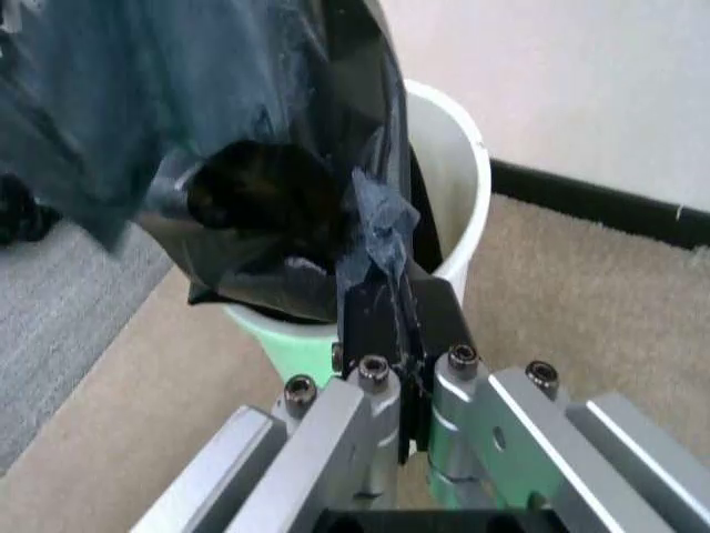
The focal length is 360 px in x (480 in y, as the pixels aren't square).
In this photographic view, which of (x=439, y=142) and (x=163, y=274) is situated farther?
(x=163, y=274)

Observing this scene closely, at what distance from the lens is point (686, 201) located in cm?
49.3

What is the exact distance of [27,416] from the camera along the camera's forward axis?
0.590 m

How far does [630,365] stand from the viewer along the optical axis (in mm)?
446

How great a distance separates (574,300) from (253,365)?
0.479 m

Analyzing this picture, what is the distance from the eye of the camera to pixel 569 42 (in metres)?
0.469

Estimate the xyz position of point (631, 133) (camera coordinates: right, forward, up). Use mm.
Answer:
(379, 486, 137)

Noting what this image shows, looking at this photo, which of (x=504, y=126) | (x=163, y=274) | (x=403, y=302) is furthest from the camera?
(x=163, y=274)

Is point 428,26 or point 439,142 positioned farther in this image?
point 428,26

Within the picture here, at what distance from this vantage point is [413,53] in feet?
1.956

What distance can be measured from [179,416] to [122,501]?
0.103 metres

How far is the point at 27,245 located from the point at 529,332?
1050 millimetres

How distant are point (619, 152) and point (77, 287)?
3.197 ft

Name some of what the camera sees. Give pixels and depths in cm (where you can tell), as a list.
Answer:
- bin (465, 178): 31.9 cm
- bag (265, 178)

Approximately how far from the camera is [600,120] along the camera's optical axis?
0.498 metres

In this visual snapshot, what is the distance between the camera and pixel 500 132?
585 mm

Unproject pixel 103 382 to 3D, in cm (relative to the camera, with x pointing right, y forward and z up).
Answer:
(-41.6, 60.1, -14.2)

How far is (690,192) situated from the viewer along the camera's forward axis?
19.12 inches
